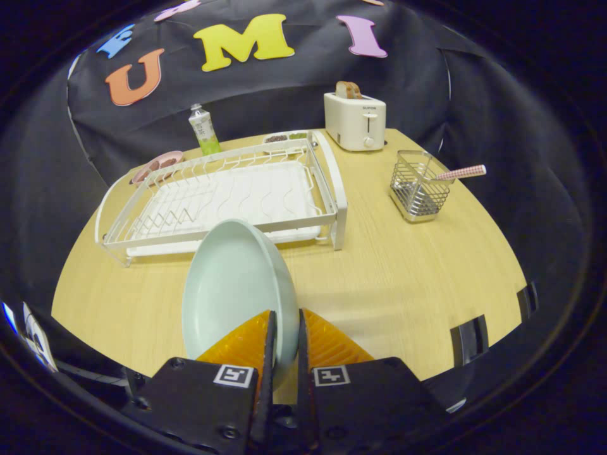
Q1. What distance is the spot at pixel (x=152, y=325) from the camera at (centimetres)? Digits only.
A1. 19.9

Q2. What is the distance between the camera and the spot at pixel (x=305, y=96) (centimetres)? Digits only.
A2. 61.7

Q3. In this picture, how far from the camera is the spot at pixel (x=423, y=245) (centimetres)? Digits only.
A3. 29.1

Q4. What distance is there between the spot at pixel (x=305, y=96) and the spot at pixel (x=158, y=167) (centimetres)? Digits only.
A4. 62.4

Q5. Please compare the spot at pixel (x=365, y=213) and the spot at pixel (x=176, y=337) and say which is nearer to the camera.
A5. spot at pixel (x=176, y=337)

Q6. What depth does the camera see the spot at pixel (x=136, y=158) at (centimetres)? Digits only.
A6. 63.4

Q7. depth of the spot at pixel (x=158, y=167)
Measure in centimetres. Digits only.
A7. 56.4

